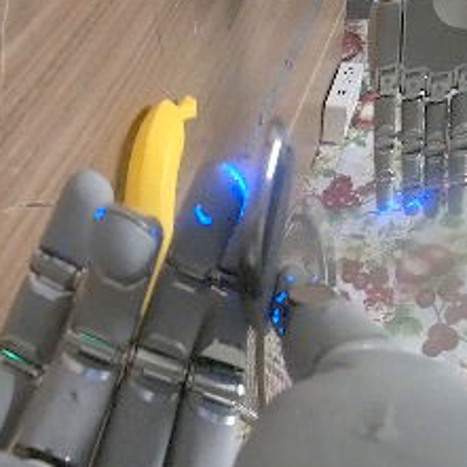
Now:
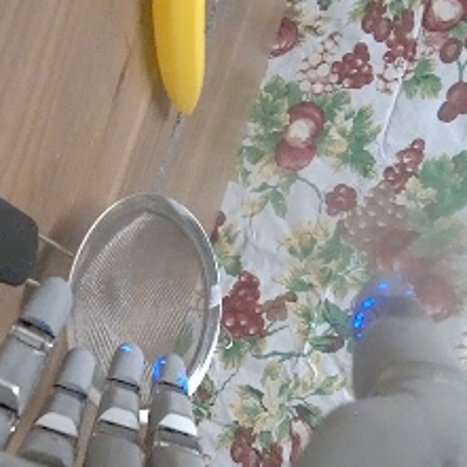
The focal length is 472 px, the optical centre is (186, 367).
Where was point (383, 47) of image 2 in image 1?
[363, 295]
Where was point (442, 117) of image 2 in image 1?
[427, 353]
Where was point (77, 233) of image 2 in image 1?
hidden
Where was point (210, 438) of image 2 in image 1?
out of view
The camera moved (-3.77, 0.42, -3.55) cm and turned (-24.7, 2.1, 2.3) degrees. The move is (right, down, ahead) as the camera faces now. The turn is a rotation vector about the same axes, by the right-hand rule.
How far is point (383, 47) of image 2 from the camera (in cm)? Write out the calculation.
Match in image 1: (363, 295)
Lens distortion: small, but non-square pixels can throw off triangulation
Estimated depth ≈ 65.3 cm
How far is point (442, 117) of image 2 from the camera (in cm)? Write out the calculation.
Match in image 1: (427, 353)
Lens distortion: small, but non-square pixels can throw off triangulation
Estimated depth ≈ 62.9 cm
